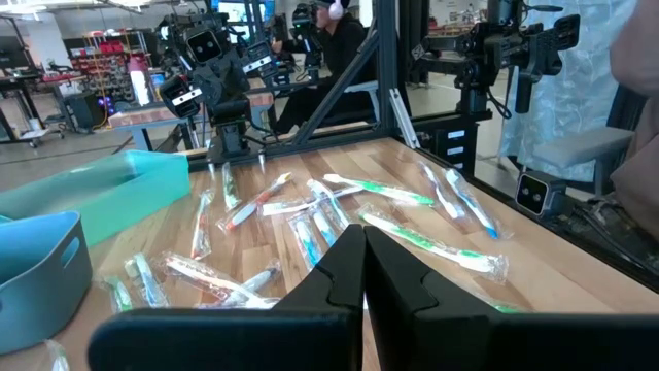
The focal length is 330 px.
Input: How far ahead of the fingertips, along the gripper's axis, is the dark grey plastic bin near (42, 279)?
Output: 6.3 in
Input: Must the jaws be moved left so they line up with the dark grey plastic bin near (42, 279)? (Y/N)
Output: Y
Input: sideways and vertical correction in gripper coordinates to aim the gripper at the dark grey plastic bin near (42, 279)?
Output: left by 10.9 in, down by 5.0 in
